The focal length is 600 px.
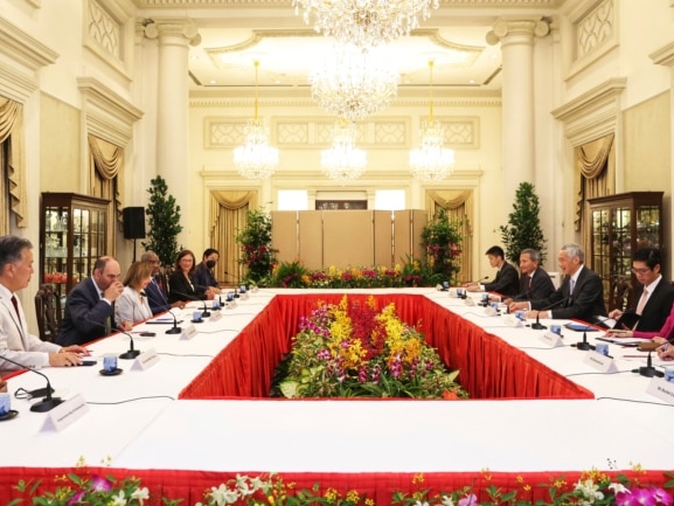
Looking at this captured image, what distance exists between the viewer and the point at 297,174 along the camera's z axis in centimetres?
1352

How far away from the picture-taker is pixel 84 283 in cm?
390

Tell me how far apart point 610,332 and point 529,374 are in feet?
3.41

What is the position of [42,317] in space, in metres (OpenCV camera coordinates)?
(-2.04, 0.44, 4.16)

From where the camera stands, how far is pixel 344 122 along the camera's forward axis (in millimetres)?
11939

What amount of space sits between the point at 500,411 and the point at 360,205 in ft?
39.0

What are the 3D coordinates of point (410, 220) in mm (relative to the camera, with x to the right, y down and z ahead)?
(1231, -547, 10128)

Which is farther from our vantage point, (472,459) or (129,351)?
(129,351)

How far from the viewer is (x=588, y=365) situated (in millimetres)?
2909

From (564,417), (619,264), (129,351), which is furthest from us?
(619,264)

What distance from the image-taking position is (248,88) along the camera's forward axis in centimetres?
1341

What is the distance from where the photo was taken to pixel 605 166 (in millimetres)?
8094

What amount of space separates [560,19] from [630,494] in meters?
9.24

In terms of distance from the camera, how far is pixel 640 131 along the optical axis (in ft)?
23.3

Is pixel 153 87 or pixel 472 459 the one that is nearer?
pixel 472 459

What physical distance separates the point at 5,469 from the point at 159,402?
692 mm

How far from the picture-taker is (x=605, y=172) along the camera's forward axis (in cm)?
818

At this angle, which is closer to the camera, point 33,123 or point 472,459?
point 472,459

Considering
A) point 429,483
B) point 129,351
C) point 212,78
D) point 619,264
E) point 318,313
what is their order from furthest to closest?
point 212,78 → point 619,264 → point 318,313 → point 129,351 → point 429,483

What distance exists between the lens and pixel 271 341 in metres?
5.84

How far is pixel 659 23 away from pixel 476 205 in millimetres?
7190

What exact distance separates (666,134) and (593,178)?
1.94 metres

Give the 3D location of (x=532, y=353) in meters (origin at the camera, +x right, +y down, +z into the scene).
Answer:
(1.05, 0.54, 3.25)
